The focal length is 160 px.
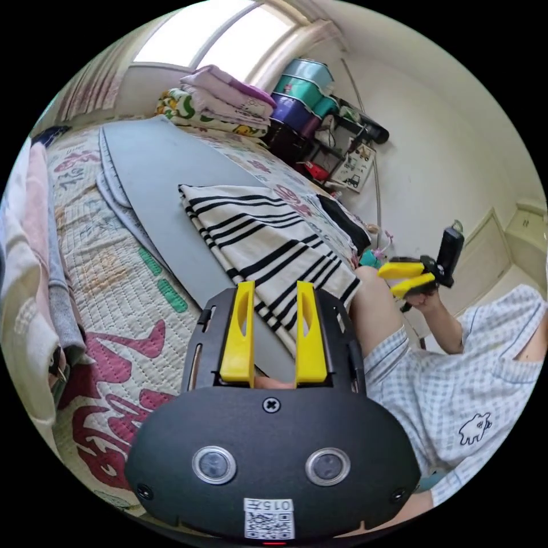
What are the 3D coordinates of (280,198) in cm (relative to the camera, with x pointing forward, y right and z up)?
(56.0, 1.9, 30.2)

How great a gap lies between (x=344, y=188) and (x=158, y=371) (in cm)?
311.8

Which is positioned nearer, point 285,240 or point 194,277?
point 194,277

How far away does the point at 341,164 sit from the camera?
202.0cm

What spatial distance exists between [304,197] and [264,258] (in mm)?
816

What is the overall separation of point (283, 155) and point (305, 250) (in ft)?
8.279

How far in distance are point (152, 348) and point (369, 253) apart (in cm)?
292.6

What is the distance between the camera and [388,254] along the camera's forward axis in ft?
8.213

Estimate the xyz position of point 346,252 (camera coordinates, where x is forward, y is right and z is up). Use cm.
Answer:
(80.2, 37.7, 14.2)

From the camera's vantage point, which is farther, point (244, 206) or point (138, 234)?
point (244, 206)

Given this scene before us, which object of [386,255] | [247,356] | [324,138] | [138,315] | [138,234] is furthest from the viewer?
[386,255]

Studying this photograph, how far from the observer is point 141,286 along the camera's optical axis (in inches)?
8.27

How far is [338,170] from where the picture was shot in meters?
2.169

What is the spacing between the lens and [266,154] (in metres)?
1.350

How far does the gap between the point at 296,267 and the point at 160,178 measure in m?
0.474

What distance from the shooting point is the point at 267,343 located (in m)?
0.253

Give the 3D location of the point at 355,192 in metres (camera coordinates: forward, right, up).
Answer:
(2.431, 1.449, 1.570)

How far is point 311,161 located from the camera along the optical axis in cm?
250.8

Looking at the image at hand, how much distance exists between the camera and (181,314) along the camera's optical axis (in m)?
0.219

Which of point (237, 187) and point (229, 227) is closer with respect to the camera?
point (229, 227)

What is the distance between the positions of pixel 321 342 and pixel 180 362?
20.0 cm

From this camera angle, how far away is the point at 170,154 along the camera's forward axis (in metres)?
0.447

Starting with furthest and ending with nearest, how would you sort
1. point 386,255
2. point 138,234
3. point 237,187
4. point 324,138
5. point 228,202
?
point 386,255, point 324,138, point 237,187, point 228,202, point 138,234
